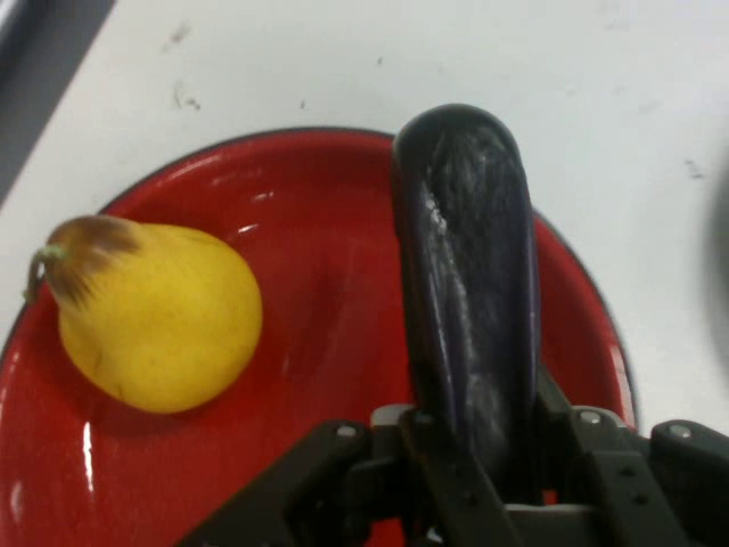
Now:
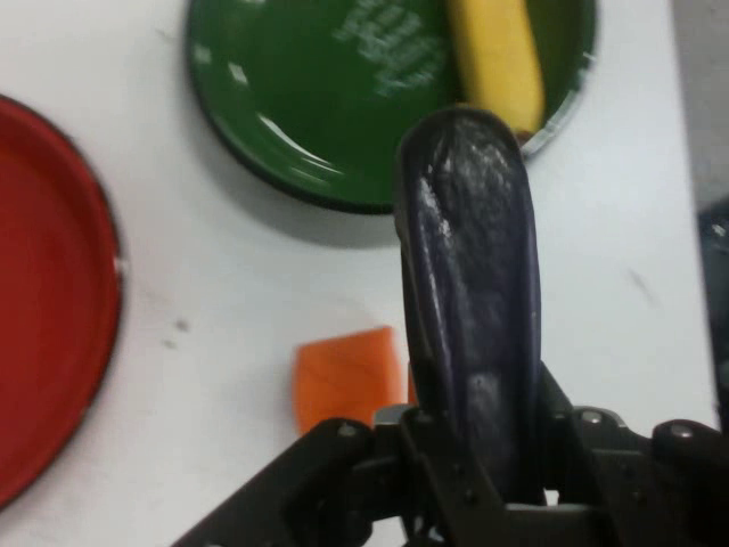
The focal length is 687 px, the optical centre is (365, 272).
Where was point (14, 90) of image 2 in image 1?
hidden
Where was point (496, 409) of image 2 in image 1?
moved
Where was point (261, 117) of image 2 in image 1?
out of view
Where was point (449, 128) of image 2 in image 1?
moved
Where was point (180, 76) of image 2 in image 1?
[709, 220]
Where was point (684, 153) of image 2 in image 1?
out of view
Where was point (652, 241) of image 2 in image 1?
out of view
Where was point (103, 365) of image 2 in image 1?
out of view
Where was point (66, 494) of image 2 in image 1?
out of view
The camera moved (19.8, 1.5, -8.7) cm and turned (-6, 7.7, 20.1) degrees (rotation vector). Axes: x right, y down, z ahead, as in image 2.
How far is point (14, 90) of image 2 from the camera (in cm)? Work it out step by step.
Match in image 1: hidden, so can't triangulate
Estimated depth ≈ 41.1 cm
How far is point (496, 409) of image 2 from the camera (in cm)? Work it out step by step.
Match in image 1: it moved, so can't triangulate
Estimated depth ≈ 15.2 cm
